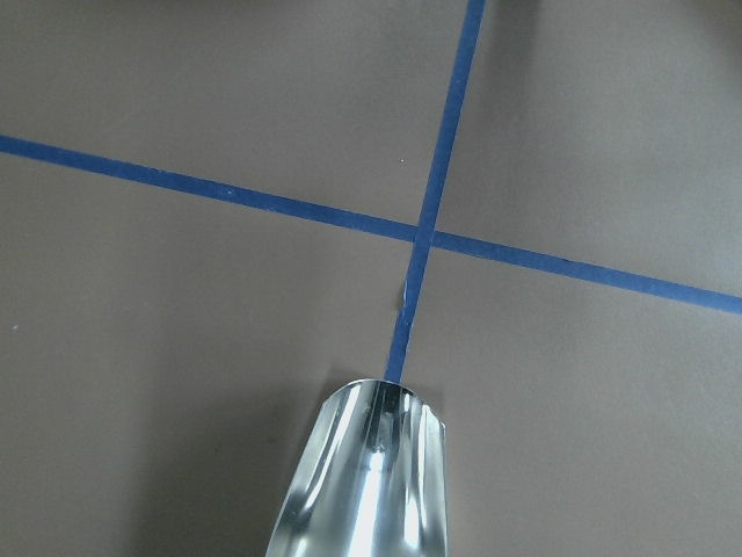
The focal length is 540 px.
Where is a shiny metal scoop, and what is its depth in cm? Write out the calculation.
Position in the image: (366, 492)
Opposite edges: (297, 468), (443, 468)
Span in pixels = 443 - 297 = 146 px
Real span ≈ 8.4 cm
Depth = focal length × real span / span in pixels = 540 × 8.4 / 146 = 31.1 cm
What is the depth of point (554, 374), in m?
0.324
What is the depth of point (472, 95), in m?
0.323
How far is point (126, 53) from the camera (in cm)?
31.8
